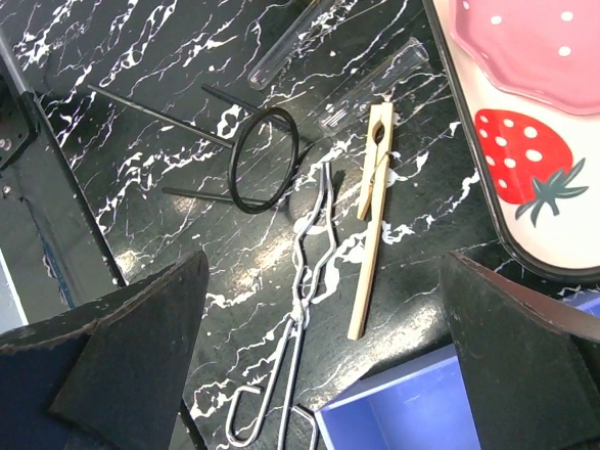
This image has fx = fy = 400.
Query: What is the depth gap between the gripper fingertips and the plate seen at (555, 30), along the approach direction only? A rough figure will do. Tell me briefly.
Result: The plate seen at (555, 30) is 18cm ahead.
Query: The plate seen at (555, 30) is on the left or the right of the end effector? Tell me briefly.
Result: Right, that's it.
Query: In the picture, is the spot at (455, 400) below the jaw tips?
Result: Yes.
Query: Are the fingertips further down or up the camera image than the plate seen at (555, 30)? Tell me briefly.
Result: The fingertips are further down in the camera image.
